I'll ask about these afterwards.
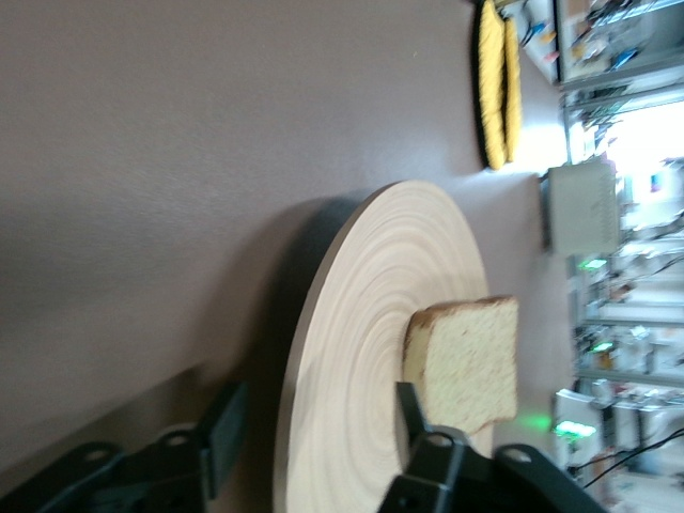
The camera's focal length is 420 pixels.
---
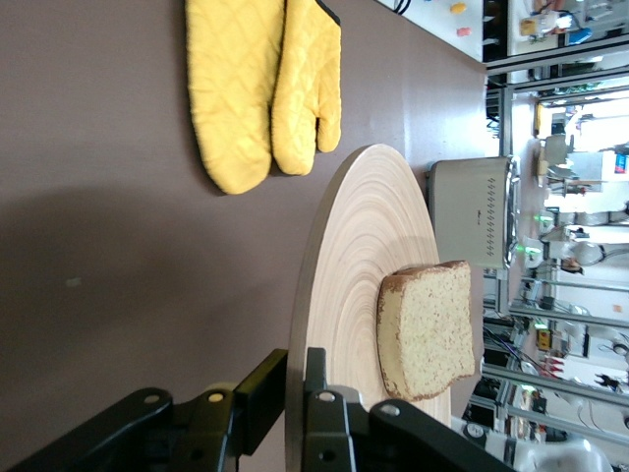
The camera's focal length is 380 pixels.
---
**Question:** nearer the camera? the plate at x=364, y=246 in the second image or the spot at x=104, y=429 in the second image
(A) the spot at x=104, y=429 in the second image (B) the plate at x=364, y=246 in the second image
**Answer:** A

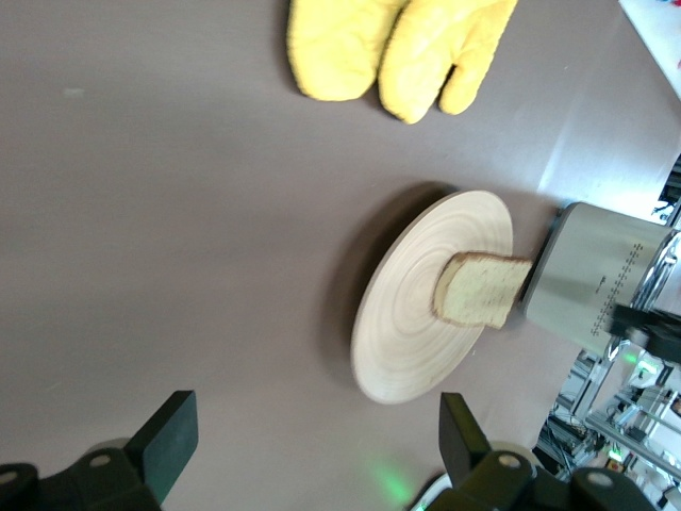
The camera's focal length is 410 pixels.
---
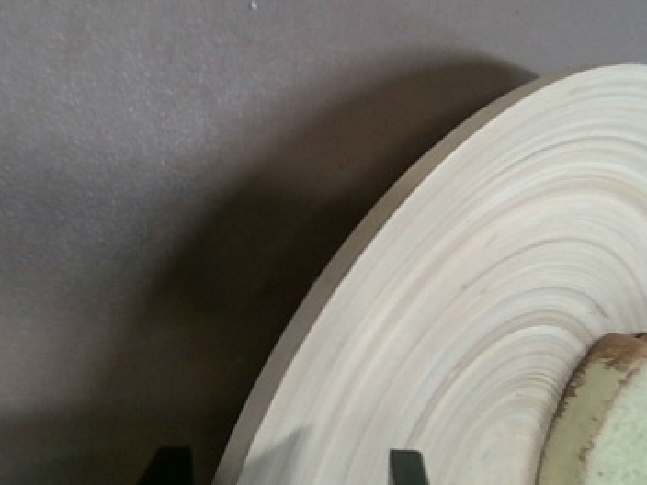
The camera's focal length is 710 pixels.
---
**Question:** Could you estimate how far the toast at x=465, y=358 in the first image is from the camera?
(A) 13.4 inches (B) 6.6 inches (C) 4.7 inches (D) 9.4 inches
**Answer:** A

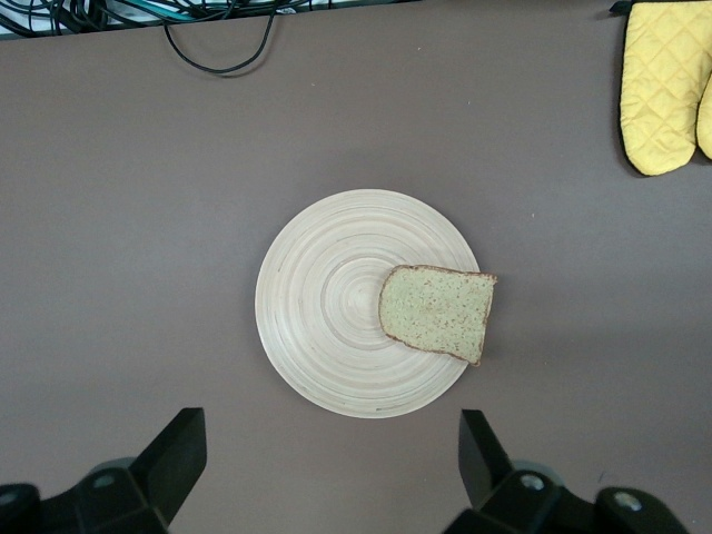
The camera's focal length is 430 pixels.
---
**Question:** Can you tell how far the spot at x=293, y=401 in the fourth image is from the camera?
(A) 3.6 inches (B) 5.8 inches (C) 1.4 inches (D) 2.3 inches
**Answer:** B

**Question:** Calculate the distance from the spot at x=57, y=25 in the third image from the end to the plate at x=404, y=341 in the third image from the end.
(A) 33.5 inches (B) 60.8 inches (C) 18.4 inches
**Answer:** C

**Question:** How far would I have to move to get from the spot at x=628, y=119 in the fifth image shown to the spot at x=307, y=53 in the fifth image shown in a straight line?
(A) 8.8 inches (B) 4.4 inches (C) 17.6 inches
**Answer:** C

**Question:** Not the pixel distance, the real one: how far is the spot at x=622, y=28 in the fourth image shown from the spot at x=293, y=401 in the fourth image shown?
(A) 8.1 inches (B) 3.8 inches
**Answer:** A

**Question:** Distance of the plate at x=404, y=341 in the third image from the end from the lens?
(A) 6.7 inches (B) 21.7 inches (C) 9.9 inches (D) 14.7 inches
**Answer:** B

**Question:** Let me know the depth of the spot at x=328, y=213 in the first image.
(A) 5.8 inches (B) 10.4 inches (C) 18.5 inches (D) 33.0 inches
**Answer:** B

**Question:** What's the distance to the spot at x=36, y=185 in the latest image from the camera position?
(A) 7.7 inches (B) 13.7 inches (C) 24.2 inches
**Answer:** C

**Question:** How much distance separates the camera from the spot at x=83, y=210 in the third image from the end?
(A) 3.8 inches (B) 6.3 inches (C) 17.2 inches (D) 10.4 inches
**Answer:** D

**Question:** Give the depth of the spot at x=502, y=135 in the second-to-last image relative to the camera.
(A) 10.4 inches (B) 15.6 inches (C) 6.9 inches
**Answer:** C

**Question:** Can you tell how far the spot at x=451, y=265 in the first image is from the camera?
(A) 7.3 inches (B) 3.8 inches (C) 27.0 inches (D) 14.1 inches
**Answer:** D

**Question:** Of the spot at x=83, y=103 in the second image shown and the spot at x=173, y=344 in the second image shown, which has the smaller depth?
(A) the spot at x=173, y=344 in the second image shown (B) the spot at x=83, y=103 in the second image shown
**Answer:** B

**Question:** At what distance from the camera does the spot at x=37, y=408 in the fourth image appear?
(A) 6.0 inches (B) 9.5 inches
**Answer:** A

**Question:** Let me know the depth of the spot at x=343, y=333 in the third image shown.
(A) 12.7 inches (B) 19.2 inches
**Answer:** B

